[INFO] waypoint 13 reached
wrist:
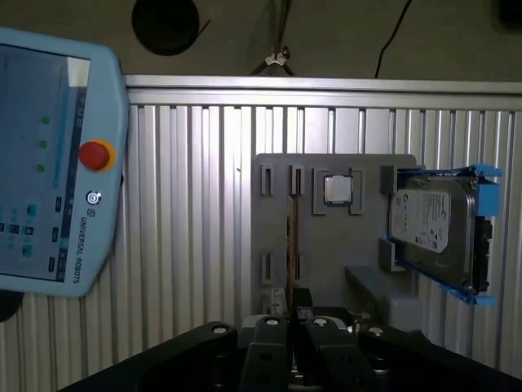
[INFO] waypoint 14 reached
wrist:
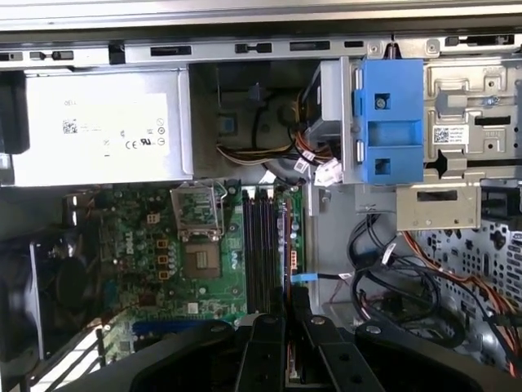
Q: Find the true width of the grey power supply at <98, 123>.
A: around 76 mm
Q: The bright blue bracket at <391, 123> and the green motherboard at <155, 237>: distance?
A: around 282 mm
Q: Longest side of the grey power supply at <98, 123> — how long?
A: around 107 mm
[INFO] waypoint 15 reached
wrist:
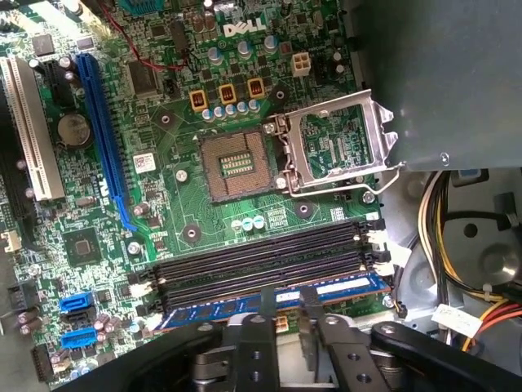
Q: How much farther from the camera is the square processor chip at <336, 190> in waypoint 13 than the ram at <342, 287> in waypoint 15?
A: 213 mm
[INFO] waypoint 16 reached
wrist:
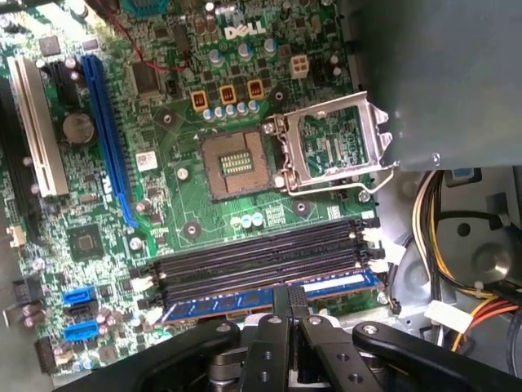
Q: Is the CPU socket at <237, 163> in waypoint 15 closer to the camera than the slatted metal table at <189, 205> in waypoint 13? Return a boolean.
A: true
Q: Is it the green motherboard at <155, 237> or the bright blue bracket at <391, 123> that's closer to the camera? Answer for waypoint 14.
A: the bright blue bracket
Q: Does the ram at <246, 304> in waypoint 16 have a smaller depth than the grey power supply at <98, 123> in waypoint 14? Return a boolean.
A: true
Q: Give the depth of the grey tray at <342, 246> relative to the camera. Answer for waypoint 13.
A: around 412 mm
